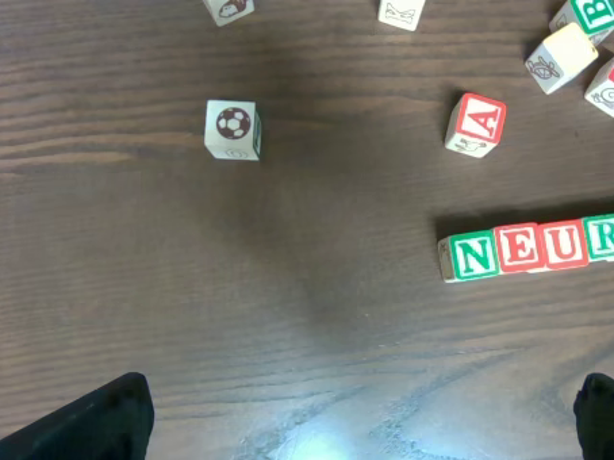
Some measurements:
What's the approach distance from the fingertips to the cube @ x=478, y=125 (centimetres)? That'd be 21.9cm.
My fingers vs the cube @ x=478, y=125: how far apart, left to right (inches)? I'd say 3.0in right.
